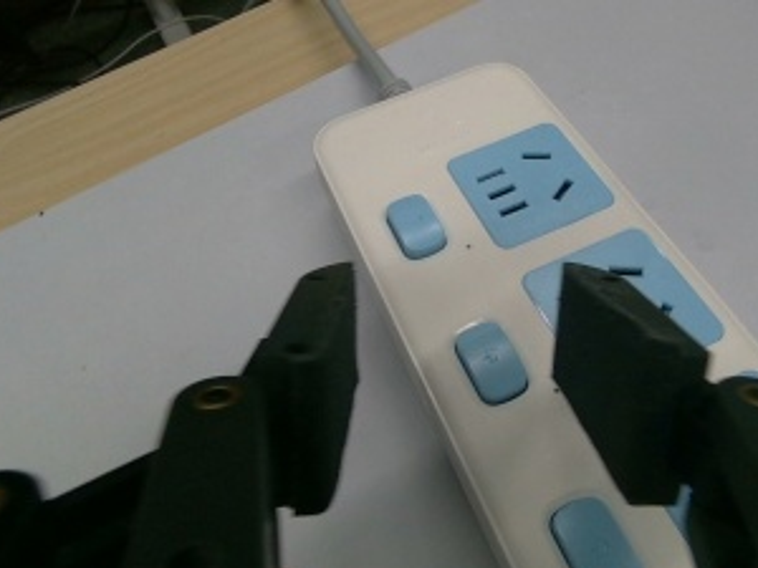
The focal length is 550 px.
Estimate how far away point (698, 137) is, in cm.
18.9
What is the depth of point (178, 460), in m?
0.061
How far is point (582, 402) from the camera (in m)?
0.092
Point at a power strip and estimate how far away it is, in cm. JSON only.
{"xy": [516, 253], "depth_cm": 13.7}
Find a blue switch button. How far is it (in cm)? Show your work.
Location: (493, 362)
Opposite edges: (473, 325), (509, 398)
Apparent size = √((509 − 473)² + (398 − 325)²) = 81 px
Actual size ≈ 1.9 cm
Distance from the camera = focal length × actual size ÷ apparent size = 550 × 1.9 ÷ 81 = 12.9 cm
